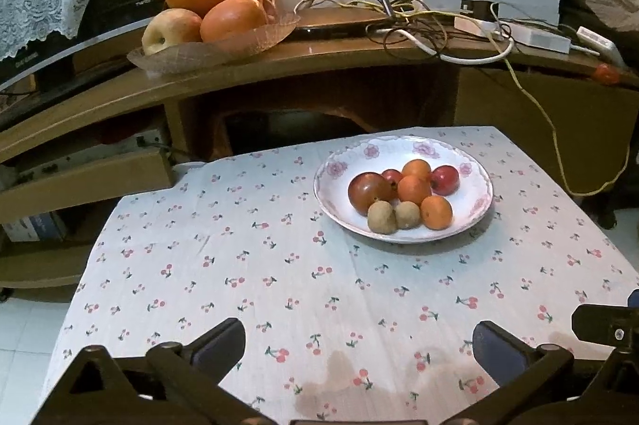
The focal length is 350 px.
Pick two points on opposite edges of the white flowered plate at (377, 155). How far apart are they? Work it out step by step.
Real span ≈ 17.8 cm
Edge pixels: (314, 189), (492, 189)
Span in the image = 492 - 314 = 178 px
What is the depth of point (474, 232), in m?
0.334
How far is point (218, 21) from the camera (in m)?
0.329
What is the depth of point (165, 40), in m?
0.323
